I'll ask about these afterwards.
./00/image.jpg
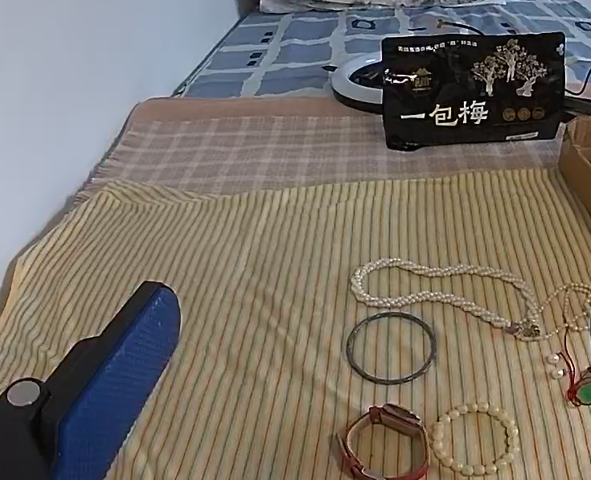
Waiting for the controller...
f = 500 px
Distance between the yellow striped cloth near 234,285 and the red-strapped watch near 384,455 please Around 0.210 m
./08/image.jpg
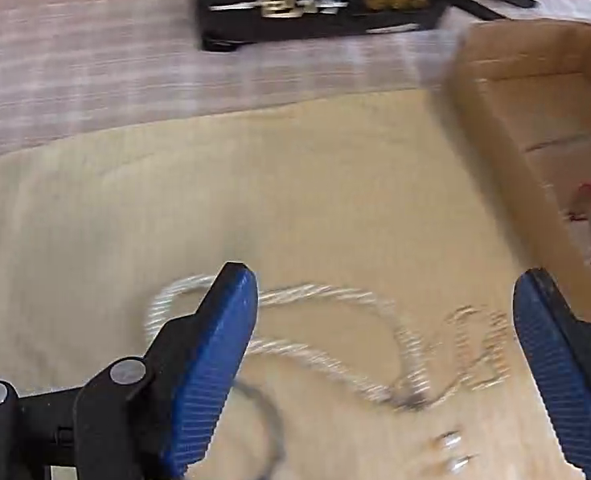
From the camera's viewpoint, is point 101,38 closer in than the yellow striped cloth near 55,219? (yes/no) No
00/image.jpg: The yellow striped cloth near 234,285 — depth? Around 0.457 m
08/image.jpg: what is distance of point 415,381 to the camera Around 0.273 m
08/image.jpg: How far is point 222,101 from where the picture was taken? Around 0.377 m
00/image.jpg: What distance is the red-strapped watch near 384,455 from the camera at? Around 0.315 m
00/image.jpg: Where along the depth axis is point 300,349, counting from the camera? Around 0.392 m
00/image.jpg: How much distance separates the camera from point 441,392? Around 0.345 m
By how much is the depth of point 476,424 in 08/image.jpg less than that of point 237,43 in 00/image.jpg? 0.838 m
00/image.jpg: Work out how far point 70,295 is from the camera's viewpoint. Around 0.459 m
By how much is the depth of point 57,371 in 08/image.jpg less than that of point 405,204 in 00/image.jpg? 0.245 m
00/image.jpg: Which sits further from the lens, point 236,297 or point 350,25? Point 350,25
